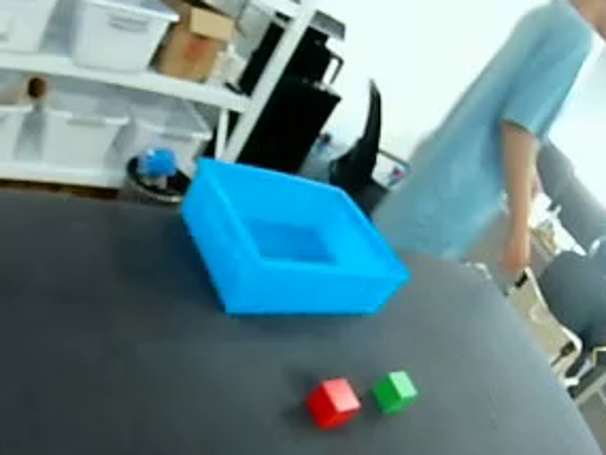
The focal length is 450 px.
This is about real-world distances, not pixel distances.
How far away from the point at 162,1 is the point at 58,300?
1406mm

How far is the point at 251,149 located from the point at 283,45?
0.544 metres

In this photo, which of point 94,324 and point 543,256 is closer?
point 94,324

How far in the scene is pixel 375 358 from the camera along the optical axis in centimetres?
48.8

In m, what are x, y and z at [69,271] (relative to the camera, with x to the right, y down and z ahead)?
(-0.200, 0.033, 0.347)

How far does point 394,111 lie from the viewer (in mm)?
2643

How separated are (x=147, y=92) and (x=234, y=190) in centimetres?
131.1

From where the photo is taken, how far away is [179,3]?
1.310m

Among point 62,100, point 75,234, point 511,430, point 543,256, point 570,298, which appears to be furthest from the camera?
point 543,256

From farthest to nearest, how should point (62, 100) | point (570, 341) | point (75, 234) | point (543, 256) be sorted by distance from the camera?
point (543, 256)
point (570, 341)
point (62, 100)
point (75, 234)

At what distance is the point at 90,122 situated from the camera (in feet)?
4.460

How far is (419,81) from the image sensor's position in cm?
259.5

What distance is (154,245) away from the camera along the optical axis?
43.7 cm

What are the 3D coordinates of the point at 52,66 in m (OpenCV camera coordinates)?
(-0.710, -0.520, 1.138)

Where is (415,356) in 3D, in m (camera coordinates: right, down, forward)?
(0.147, 0.156, 0.543)

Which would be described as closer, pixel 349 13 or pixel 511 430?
pixel 511 430

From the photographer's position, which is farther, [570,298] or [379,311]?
[570,298]

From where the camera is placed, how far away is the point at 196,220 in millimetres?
471

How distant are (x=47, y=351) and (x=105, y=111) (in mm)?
1370

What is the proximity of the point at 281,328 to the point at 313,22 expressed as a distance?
1714 mm

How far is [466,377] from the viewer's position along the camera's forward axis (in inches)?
22.70

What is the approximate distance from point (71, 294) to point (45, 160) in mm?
1281

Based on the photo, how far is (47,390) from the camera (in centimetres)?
25.2
